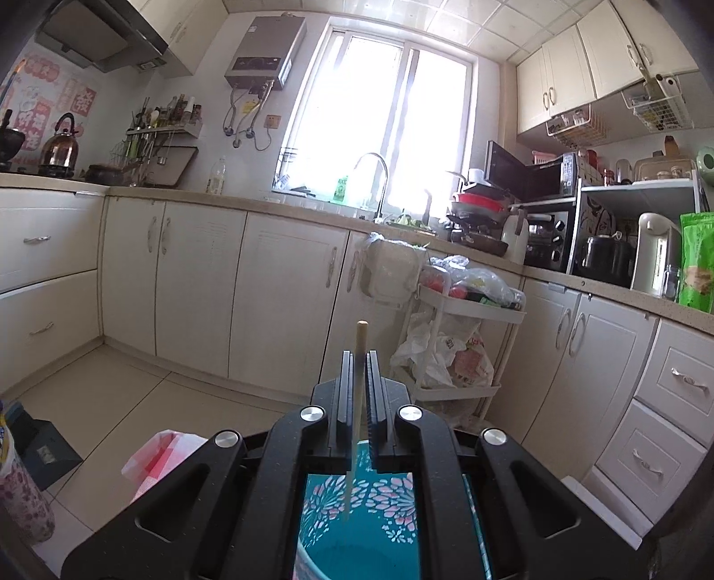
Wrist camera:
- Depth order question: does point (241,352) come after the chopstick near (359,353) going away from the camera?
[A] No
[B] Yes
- [B] Yes
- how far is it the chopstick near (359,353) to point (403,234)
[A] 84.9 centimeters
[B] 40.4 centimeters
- [A] 84.9 centimeters
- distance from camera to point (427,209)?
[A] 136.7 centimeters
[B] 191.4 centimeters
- [A] 136.7 centimeters
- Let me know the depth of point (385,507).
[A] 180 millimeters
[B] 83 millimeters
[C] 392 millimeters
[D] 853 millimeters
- [A] 180 millimeters
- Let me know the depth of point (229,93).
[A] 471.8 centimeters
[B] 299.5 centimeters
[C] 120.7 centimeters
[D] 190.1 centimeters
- [C] 120.7 centimeters
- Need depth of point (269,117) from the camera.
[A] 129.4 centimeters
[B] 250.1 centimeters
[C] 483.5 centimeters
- [A] 129.4 centimeters
